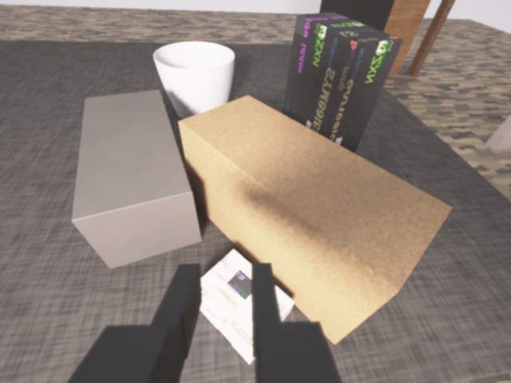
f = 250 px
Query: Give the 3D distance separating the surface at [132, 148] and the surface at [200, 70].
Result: ~0.207 metres
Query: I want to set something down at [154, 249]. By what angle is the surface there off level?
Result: ~90°
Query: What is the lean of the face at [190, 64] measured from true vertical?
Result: ~10°
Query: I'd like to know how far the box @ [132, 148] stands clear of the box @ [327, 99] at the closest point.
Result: ~0.158 metres
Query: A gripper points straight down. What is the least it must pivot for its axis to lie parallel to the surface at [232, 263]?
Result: ~90°
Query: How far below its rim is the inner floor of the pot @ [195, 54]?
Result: ~0.110 metres
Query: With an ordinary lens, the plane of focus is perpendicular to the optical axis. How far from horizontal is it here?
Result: ~43°
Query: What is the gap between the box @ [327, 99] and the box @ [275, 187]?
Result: ~0.023 metres
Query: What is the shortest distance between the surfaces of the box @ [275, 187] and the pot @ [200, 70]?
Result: ~0.153 metres
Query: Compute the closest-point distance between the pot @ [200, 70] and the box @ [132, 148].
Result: ~0.046 metres
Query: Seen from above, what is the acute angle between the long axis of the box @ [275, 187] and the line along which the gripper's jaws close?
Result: ~48°
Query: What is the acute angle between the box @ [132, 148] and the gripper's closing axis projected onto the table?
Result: ~69°
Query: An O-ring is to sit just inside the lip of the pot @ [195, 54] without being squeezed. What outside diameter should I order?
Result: ~0.146 metres
